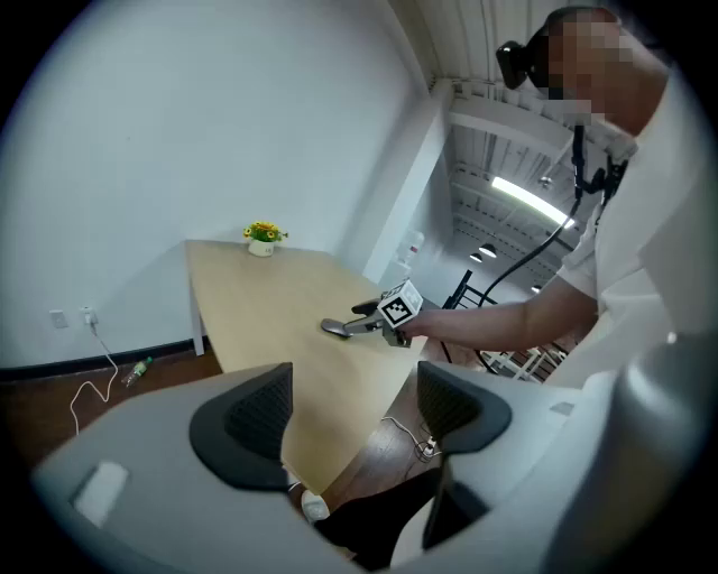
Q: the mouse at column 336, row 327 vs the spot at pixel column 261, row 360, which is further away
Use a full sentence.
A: Checking the mouse at column 336, row 327 against the spot at pixel column 261, row 360, the farther from the camera turns out to be the mouse at column 336, row 327.
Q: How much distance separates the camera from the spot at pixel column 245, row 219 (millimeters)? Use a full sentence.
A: The spot at pixel column 245, row 219 lies at roughly 764 mm from the camera.
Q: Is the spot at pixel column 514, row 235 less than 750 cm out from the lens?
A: Yes
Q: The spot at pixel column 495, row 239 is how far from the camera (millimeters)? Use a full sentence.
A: Along the camera's viewing axis, the spot at pixel column 495, row 239 is 3992 mm out.
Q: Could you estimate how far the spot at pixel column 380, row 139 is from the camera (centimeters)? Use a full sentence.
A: From the viewpoint of this photo, the spot at pixel column 380, row 139 is 117.8 cm away.
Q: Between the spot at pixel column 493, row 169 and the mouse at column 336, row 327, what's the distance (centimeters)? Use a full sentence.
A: In the real scene, the spot at pixel column 493, row 169 and the mouse at column 336, row 327 are separated by 357.8 cm, point to point.
